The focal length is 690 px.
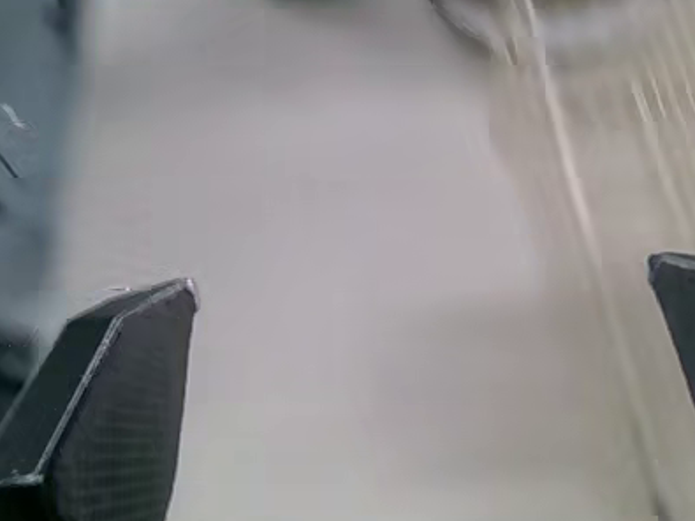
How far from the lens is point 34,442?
0.06 metres

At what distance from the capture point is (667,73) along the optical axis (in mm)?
340

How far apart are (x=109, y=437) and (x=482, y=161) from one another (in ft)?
0.91

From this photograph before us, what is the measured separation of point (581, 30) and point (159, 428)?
12.01 inches

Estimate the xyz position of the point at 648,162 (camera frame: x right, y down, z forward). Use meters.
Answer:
(0.144, -0.047, 0.322)

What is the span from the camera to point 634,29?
0.33 m

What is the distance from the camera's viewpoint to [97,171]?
346 millimetres

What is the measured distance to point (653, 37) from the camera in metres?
0.34

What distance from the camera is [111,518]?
0.232 ft

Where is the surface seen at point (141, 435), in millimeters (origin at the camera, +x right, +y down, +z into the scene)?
(-24, 20, 80)

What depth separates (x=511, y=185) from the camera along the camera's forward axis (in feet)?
1.05

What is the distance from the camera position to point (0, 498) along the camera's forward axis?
59 mm

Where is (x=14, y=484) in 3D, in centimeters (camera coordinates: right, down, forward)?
(-2.8, 1.9, 5.9)

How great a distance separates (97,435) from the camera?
70mm
